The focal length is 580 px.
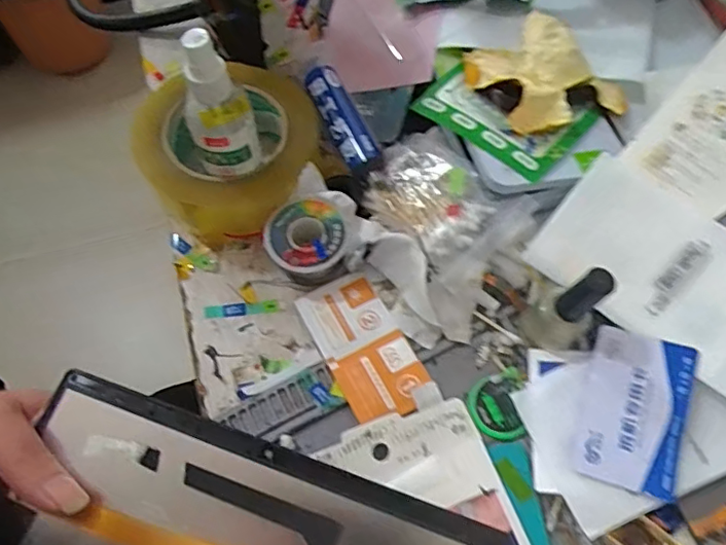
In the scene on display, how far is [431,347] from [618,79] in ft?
0.733

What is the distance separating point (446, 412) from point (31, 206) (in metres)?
1.361

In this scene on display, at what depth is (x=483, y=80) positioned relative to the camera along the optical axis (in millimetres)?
395

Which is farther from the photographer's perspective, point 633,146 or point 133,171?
point 133,171

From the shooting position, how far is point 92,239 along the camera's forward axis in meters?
1.324

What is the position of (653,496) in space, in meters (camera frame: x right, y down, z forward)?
(0.154, 0.119, 0.310)

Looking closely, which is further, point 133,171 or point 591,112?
point 133,171

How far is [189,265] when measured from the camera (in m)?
0.396

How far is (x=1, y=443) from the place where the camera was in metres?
0.279

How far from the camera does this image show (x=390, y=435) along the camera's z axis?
13.21 inches

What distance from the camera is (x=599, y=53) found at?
0.406 m

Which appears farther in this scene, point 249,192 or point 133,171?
point 133,171

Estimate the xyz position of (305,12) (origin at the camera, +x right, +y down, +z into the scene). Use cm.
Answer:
(-3.9, -17.9, 40.4)

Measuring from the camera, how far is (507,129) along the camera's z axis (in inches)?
14.92

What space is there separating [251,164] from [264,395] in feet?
0.475

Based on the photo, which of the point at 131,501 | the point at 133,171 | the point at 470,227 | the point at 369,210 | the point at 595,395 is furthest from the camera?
the point at 133,171

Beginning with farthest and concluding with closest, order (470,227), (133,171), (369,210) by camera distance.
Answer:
1. (133,171)
2. (369,210)
3. (470,227)

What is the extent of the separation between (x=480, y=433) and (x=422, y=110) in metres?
0.209

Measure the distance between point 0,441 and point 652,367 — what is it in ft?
1.123

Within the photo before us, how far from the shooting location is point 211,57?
306mm

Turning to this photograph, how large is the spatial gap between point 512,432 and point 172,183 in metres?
0.266

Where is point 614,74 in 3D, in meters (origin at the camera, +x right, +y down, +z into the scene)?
(0.172, -0.136, 0.401)

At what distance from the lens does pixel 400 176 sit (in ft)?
1.275
